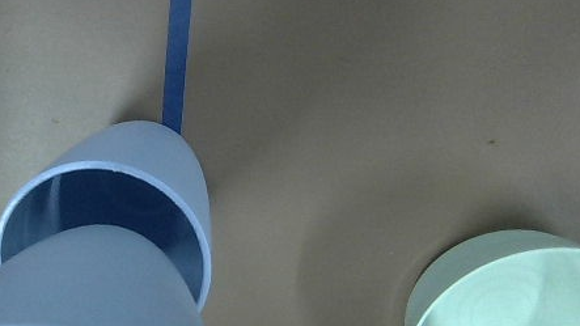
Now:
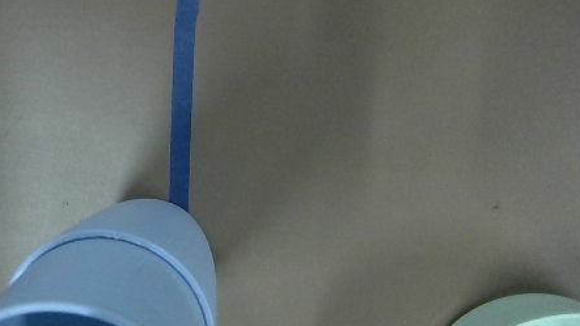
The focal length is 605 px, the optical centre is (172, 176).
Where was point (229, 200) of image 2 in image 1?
[223, 124]
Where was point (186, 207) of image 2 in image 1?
[179, 130]
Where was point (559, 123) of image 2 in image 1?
[563, 58]
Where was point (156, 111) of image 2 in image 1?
[152, 27]
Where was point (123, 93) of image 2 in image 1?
[119, 6]
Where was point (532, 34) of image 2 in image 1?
out of view
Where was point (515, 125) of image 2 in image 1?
[518, 57]
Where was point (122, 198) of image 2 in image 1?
[114, 118]
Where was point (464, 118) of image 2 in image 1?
[467, 48]
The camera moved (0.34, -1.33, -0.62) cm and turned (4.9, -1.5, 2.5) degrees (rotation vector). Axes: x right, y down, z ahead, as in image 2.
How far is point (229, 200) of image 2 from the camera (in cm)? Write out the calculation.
Match in image 1: (223, 124)
Lens distortion: small
With the camera's turn undone = (223, 124) rotated by (-4.9, 1.5, -2.5) degrees = (238, 173)
Parallax in y = 173 - 200 = -27 px
Pixels from centre = 173 - 176 = -3 px
Depth = (focal length · move down - pixels from centre · move ahead) / parallax = (605 · (-1.33) - (-3) · (-0.62)) / (-27) = (-804.65 - 1.86) / (-27) = -806.51 / (-27) = 29.9 cm
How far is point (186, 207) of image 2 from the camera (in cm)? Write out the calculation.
Match in image 1: (179, 130)
Lens distortion: small
With the camera's turn undone = (179, 130) rotated by (-4.9, 1.5, -2.5) degrees = (194, 181)
Parallax in y = 181 - 207 = -26 px
Pixels from centre = 181 - 176 = 5 px
Depth = (focal length · move down - pixels from centre · move ahead) / parallax = (605 · (-1.33) - 5 · (-0.62)) / (-26) = (-804.65 - (-3.1)) / (-26) = -801.55 / (-26) = 30.8 cm
